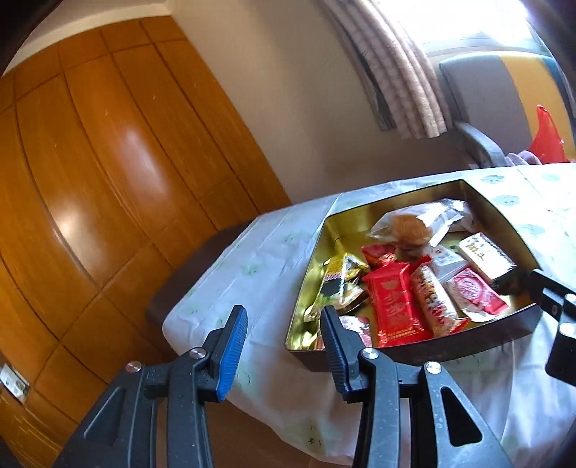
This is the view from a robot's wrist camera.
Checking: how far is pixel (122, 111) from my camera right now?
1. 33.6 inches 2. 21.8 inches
1
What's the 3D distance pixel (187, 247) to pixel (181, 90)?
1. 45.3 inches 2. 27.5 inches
1
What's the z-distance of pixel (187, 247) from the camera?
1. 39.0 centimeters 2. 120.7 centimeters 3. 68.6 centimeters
2
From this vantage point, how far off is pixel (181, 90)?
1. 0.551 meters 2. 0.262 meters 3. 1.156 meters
3
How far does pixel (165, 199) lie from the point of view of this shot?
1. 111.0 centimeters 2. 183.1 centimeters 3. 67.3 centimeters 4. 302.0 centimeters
1
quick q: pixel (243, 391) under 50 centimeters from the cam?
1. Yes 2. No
1
